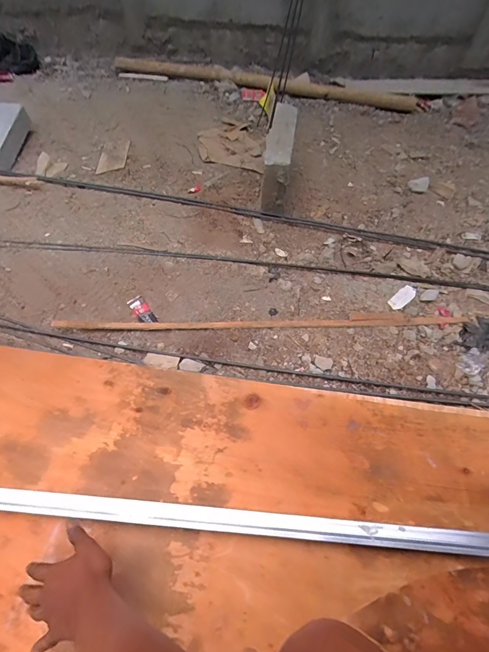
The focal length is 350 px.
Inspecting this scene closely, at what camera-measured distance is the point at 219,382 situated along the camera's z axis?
27.48 inches

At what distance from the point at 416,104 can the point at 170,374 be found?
4.818 feet

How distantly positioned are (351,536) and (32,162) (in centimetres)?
157.6

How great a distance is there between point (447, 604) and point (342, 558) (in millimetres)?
157

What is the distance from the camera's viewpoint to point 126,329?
910 millimetres

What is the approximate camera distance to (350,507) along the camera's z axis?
0.583m

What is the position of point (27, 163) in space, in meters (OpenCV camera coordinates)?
(-0.837, -0.628, 1.329)

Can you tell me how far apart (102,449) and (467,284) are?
1.004 meters

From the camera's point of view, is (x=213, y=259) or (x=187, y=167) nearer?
(x=213, y=259)

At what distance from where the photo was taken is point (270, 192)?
107.2cm

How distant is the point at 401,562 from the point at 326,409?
25.9 cm

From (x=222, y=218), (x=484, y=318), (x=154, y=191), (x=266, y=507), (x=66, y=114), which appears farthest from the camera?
(x=66, y=114)

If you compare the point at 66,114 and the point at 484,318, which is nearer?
the point at 484,318

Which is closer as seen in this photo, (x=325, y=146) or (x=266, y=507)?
(x=266, y=507)

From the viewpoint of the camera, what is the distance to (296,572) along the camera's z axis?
533 mm

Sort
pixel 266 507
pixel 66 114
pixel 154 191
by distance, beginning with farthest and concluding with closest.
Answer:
pixel 66 114 > pixel 154 191 > pixel 266 507

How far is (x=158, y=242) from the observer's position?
1.063m

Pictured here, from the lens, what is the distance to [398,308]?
3.063 ft

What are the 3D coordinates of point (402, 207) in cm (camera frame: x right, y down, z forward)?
(52.0, -39.0, 113.3)

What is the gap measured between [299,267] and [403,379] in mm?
417

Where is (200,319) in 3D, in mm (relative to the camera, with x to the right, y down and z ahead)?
(-119, -17, 935)

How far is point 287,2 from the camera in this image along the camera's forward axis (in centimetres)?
135.7

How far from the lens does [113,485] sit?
59.5 centimetres
